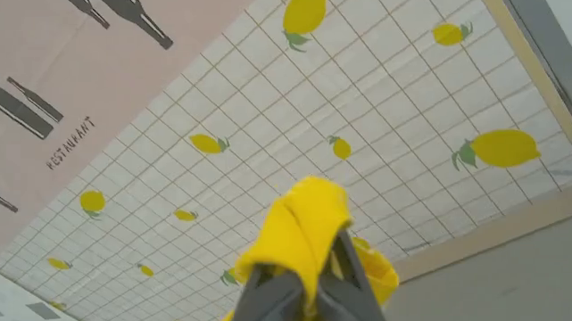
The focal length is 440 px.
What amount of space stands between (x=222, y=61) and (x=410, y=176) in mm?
358

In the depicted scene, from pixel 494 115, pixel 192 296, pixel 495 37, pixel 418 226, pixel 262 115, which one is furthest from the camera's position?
pixel 192 296

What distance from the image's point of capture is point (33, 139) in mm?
825

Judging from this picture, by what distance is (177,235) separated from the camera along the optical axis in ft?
3.056

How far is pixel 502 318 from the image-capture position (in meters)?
0.710

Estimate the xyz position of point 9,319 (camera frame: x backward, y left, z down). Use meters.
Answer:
(-1.287, 0.824, 0.475)

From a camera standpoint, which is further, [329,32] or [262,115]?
[262,115]

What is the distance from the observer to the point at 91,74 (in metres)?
0.719

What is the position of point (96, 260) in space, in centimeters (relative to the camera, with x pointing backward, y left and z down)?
(-102.9, 44.4, 23.7)

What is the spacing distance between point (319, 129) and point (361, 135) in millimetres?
69

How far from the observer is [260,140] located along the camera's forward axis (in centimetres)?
74.5

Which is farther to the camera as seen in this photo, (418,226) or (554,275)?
(418,226)

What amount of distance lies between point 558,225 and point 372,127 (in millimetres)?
379

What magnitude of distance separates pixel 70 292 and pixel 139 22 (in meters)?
0.813

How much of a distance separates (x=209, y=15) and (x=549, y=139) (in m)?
0.531

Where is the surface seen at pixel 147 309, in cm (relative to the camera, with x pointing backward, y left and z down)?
(-113.6, 35.9, 39.1)

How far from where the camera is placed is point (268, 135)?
2.412 feet

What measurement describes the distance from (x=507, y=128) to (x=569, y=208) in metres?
0.201

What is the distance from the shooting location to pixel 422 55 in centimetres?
60.8

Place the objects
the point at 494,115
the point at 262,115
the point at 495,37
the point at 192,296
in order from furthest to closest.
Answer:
the point at 192,296, the point at 262,115, the point at 494,115, the point at 495,37

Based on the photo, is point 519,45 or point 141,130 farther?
point 141,130

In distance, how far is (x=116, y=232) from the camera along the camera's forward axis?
3.133 ft

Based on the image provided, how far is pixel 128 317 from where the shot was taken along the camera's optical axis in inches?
46.20
